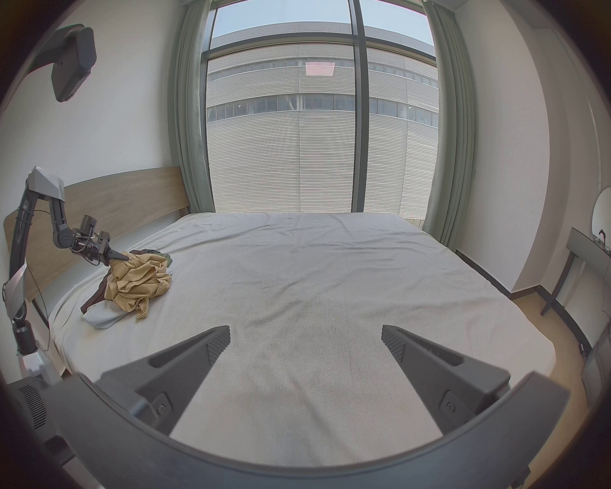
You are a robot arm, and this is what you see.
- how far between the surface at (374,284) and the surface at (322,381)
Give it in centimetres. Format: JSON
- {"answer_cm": 34.4}
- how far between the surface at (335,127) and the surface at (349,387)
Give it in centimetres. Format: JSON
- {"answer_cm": 163.3}
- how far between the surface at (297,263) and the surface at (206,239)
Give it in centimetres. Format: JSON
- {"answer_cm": 57.9}
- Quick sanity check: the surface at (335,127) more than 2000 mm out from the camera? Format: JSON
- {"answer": false}
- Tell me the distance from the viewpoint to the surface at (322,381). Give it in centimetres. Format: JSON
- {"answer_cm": 25.0}
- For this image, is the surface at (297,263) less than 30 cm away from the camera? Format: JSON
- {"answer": false}
